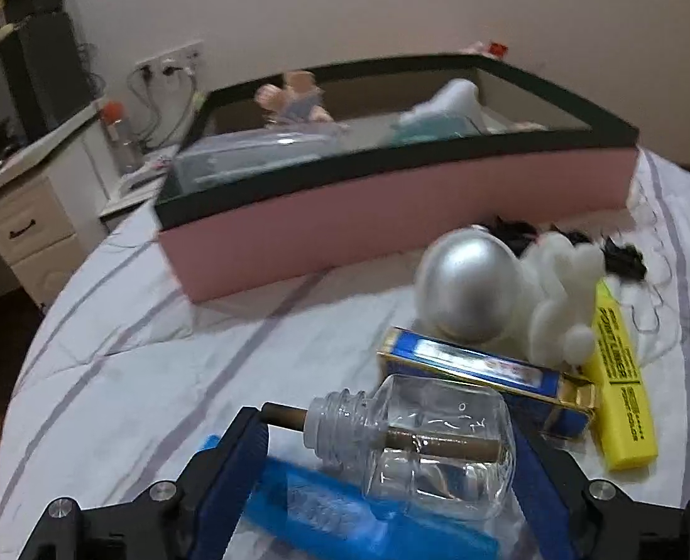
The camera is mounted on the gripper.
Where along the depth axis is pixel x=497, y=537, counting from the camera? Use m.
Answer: The depth is 0.091 m.
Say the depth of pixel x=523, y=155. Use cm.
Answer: I'd estimate 17.7 cm.
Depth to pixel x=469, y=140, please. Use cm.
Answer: 17.0 cm or so.
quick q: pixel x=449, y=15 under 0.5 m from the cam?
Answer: no
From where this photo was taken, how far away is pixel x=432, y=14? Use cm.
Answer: Estimated at 110.3 cm.
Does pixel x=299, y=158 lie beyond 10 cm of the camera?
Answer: yes
